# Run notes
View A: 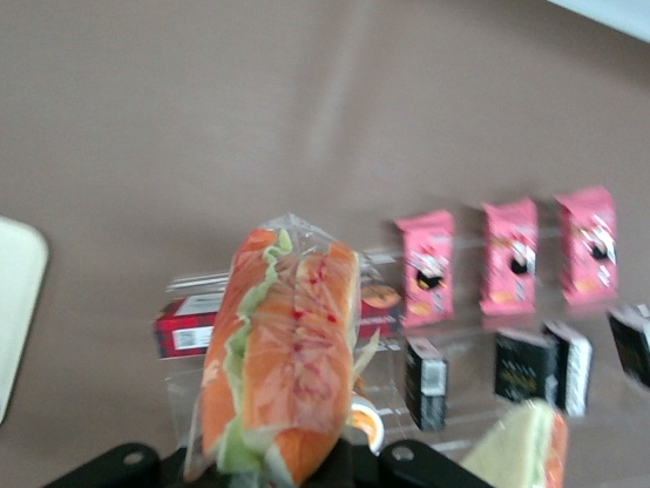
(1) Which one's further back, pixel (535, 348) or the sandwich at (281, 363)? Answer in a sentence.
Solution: Seen from the camera, of pixel (535, 348) and the sandwich at (281, 363) the further one is pixel (535, 348).
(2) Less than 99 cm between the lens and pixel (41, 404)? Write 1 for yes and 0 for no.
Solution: 1
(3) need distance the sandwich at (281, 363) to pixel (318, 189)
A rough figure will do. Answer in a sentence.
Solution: Taking depth into account, the sandwich at (281, 363) and pixel (318, 189) are 42 cm apart.
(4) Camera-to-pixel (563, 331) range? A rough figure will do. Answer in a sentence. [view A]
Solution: Pixel (563, 331) lies at roughly 46 cm from the camera.
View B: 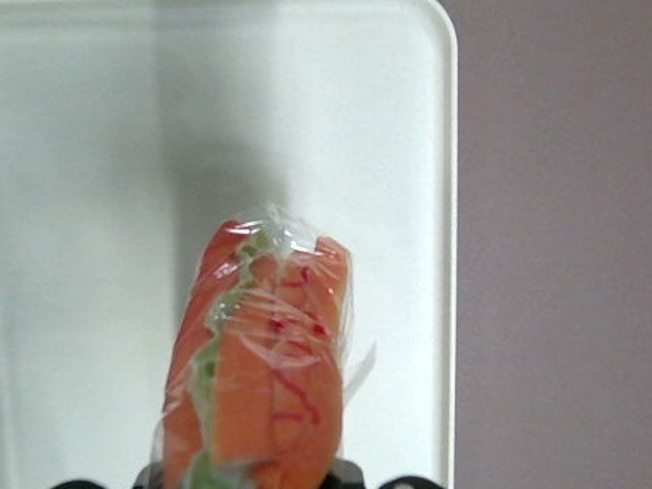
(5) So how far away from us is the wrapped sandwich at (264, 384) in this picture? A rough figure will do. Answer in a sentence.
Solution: Seen from the camera, the wrapped sandwich at (264, 384) lies at a depth of 12 cm.
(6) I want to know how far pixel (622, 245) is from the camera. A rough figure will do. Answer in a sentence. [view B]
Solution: Measured from the camera, pixel (622, 245) is 31 cm away.
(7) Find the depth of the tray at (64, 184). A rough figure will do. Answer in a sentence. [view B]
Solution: Judging by eye, the tray at (64, 184) is 29 cm from the camera.
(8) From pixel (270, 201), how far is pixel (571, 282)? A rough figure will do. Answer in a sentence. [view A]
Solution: The vector from pixel (270, 201) to pixel (571, 282) has a length of 36 cm.
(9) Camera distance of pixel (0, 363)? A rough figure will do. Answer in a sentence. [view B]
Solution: Seen from the camera, pixel (0, 363) lies at a depth of 30 cm.
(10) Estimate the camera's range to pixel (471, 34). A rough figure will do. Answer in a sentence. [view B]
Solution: The z-distance from the camera to pixel (471, 34) is 30 cm.
